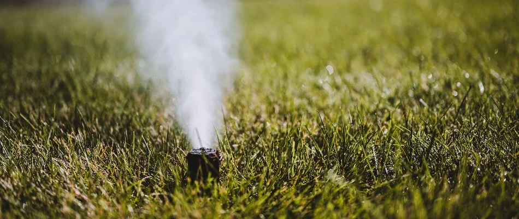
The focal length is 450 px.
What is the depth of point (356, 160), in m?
0.670
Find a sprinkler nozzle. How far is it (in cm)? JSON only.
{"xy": [204, 164], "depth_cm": 59.9}
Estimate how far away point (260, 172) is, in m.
0.670
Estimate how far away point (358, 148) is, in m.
0.685
